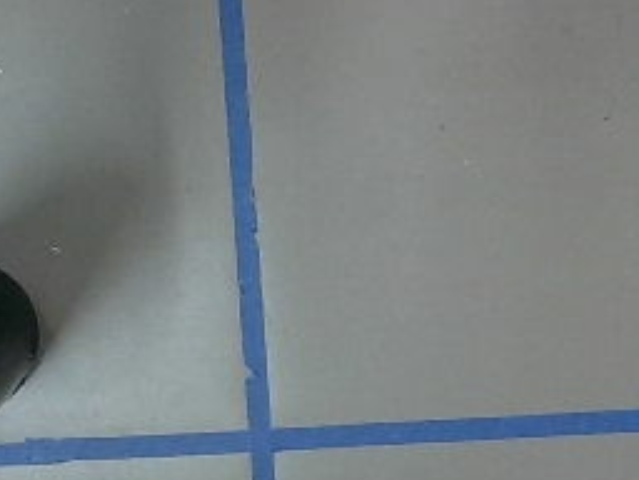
the point at <101, 403> camera distance = 510 mm
the point at <300, 253> camera distance = 491 mm
distance from camera to the point at <602, 251> = 482 mm
the point at <520, 406> camera range = 498 mm
the point at <235, 121> observed depth = 481 mm
Euclidean distance the point at <300, 253> to the point at <325, 328> = 34 mm
range to the point at <293, 361> = 500 mm
the point at <325, 328> distance from viewpoint = 496 mm
